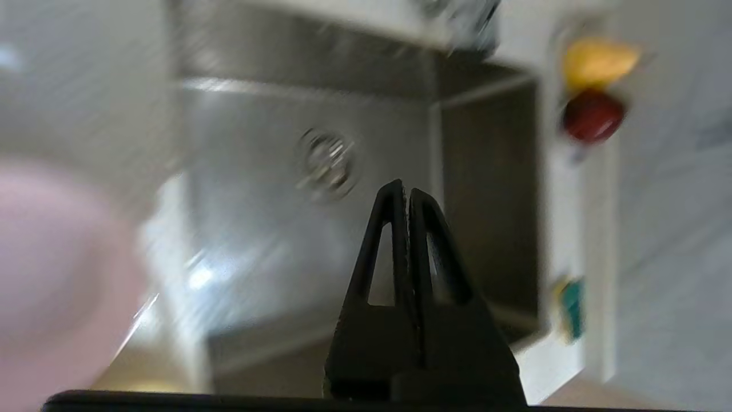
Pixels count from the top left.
At what distance from the camera does the spot at (473, 32) appear? Use a full sentence.
=> In this image, the depth of the spot at (473, 32) is roughly 34.7 centimetres.
At what distance from the camera does the pink bowl seen at (51, 274) appear? Use a full sentence.
=> In this image, the depth of the pink bowl seen at (51, 274) is roughly 20.1 centimetres.
At what distance from the camera does the spot at (107, 210) appear? Use a full sentence.
=> In this image, the depth of the spot at (107, 210) is roughly 21.6 centimetres.
At what distance from the camera does the spot at (459, 118) appear? Use a full sentence.
=> In this image, the depth of the spot at (459, 118) is roughly 66.3 centimetres.
At what distance from the camera does the sink seen at (274, 240) appear? Use a full sentence.
=> In this image, the depth of the sink seen at (274, 240) is roughly 51.8 centimetres.
At what distance from the camera does the spot at (516, 205) appear? Use a full sentence.
=> In this image, the depth of the spot at (516, 205) is roughly 59.6 centimetres.
Along the viewing direction, how far away is the spot at (548, 199)? Use a full sentence.
=> From the viewpoint of this photo, the spot at (548, 199) is 56.5 centimetres away.
